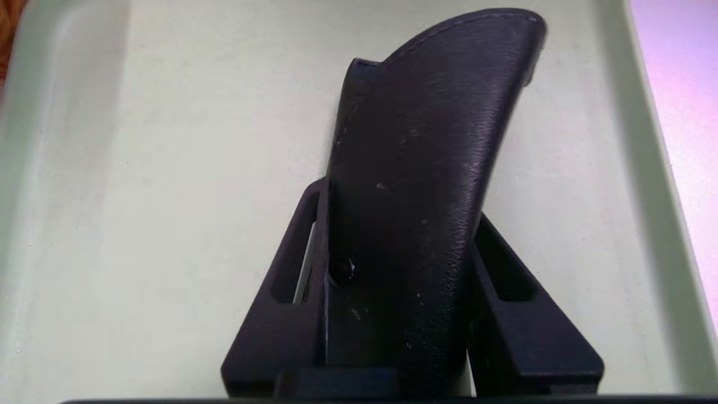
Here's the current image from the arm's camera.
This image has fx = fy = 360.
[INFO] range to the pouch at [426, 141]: 4 inches
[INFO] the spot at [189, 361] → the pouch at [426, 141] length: 5 inches
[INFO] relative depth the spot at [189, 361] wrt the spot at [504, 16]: 2 inches
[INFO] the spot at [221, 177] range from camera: 6 inches
